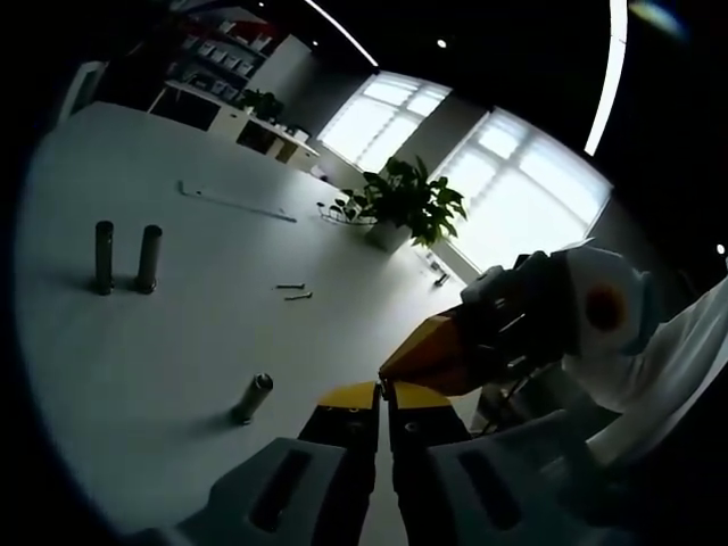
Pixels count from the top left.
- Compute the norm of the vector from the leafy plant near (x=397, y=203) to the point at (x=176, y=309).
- Approximately 74.3 centimeters.
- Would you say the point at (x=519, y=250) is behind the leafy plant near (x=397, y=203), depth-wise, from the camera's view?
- Yes.
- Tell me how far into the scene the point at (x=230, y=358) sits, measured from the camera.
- Approximately 18.1 centimeters.
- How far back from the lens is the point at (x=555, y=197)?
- Approximately 194.8 centimeters.
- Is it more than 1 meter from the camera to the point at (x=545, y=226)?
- Yes.
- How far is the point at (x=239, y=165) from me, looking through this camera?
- Approximately 57.6 centimeters.
